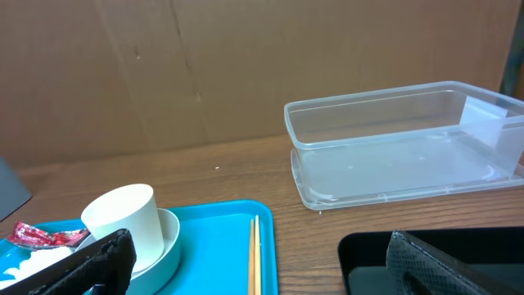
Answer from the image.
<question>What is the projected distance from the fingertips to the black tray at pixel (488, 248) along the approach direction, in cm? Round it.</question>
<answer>12 centimeters more.</answer>
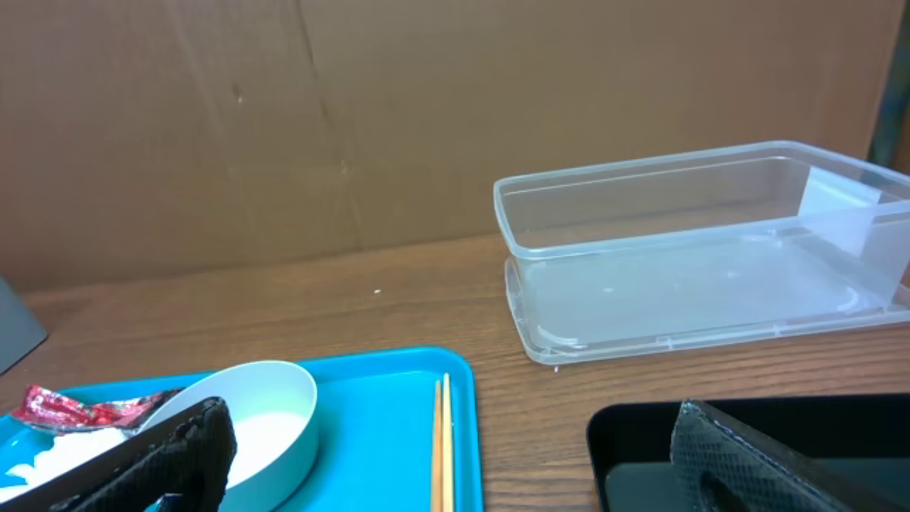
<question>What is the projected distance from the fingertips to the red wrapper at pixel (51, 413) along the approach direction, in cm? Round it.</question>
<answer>21 centimeters more.</answer>
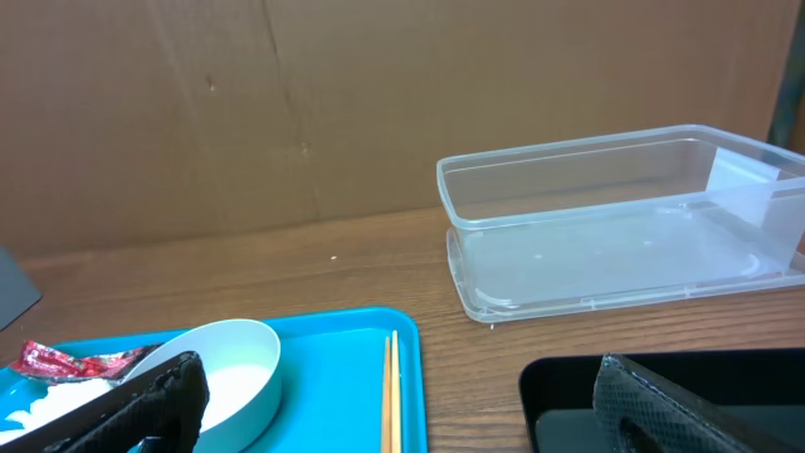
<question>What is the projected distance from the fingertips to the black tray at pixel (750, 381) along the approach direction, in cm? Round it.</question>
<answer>12 centimeters more.</answer>
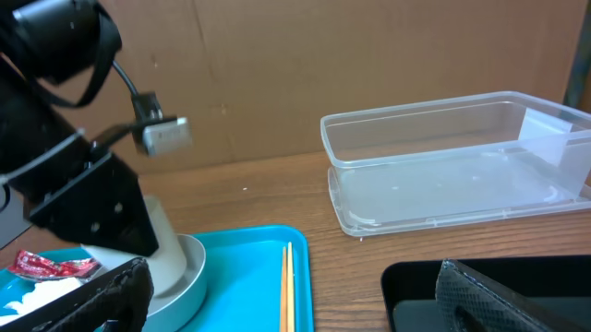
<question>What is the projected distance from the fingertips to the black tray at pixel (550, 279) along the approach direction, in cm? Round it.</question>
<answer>12 centimeters more.</answer>
